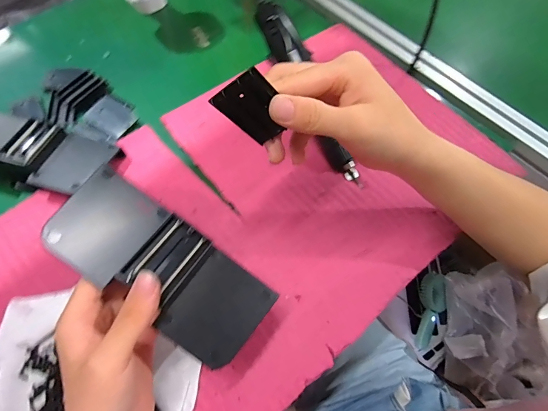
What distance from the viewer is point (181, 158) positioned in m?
0.39

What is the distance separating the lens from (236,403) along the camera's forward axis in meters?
0.28

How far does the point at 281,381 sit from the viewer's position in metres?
0.29

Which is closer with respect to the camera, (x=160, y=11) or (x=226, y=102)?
(x=226, y=102)

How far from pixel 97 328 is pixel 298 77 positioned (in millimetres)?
210

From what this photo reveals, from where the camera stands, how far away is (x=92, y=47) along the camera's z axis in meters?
0.47

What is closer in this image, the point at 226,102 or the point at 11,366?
the point at 226,102

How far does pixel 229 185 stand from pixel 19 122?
0.807 feet

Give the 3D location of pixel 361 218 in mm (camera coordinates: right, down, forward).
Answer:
(94, 14, 364)

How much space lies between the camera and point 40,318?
29.8 cm

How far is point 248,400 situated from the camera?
28.4cm

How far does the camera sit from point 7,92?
0.50 meters

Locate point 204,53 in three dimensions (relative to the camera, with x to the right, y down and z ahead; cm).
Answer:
(-9.8, -21.2, 47.7)

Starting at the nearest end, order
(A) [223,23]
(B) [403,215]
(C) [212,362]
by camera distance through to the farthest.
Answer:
(C) [212,362]
(B) [403,215]
(A) [223,23]

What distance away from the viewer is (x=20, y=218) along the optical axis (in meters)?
0.35

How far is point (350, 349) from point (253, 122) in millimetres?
411

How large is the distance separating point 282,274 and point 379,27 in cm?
41.0

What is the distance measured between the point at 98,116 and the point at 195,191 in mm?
159

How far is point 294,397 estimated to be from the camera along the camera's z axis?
286mm

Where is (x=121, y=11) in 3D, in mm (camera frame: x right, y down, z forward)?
(-221, -281, 496)

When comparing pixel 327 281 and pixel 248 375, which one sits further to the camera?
pixel 327 281

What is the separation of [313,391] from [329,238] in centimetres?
29.7

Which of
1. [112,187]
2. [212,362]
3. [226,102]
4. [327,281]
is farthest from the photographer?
[327,281]
